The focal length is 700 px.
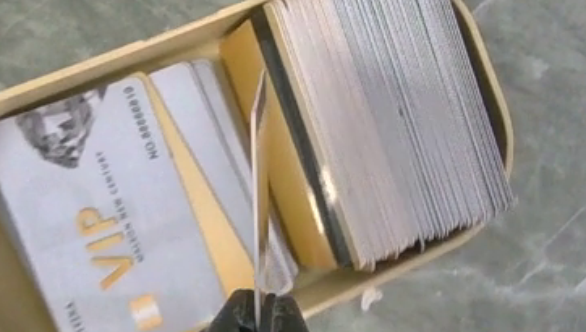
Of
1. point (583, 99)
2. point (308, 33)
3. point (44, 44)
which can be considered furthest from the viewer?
point (583, 99)

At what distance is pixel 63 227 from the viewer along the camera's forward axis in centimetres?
22.5

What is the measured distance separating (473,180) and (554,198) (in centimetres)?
9.1

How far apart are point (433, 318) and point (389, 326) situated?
0.02 metres

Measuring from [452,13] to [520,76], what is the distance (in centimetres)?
7.9

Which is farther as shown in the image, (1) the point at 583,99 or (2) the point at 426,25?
(1) the point at 583,99

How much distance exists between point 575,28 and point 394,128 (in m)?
0.13

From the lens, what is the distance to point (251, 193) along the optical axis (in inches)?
9.35

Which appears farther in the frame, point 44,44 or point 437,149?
point 44,44

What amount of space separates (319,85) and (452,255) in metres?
0.11

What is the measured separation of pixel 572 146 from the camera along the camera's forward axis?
0.998 ft

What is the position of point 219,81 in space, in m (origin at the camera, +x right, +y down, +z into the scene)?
(-0.025, -0.028, 0.239)

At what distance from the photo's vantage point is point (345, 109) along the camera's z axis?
0.22m

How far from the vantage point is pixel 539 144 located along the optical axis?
300mm

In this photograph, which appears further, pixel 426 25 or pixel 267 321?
pixel 426 25

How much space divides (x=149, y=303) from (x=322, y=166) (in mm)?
74

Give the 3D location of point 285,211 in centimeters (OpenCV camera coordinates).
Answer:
(-0.2, 1.5, 23.6)

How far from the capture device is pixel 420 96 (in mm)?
227

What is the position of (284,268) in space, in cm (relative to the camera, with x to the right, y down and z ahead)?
(-0.3, 3.6, 24.5)

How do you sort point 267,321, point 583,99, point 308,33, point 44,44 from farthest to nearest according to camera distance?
point 583,99 → point 44,44 → point 308,33 → point 267,321

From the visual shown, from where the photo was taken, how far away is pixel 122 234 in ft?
0.75

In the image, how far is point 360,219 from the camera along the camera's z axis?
0.22 m

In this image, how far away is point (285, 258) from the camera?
24.5 cm
